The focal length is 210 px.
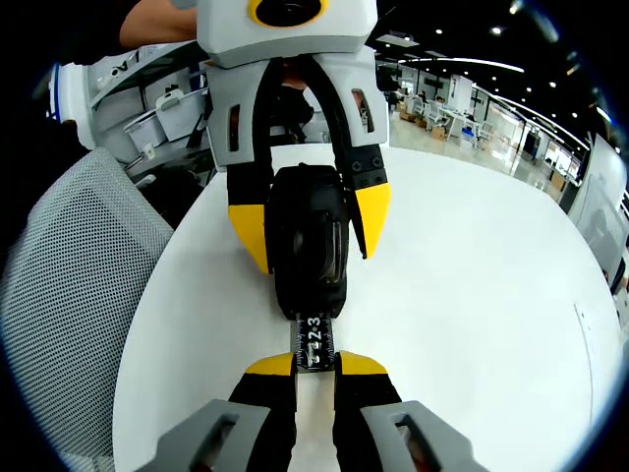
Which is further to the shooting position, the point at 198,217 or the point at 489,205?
the point at 489,205

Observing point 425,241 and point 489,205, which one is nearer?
point 425,241

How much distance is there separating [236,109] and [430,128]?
454.1 centimetres

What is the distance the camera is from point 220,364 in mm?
118

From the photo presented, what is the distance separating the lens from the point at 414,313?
144mm

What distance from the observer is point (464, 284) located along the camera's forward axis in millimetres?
159

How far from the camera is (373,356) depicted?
0.124 m

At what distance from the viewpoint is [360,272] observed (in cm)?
17.3

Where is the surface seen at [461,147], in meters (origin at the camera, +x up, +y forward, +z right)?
(1.948, 2.899, 2.760)

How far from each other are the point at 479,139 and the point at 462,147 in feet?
2.739

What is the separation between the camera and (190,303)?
151mm

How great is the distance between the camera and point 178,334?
5.13 inches

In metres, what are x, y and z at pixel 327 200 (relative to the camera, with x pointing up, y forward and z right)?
(0.025, 0.101, 0.005)

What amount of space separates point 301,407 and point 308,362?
0.033 metres

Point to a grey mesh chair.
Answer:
(69, 295)

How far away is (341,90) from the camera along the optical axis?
8.0cm

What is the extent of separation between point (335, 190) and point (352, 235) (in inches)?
4.16

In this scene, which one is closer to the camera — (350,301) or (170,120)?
(350,301)
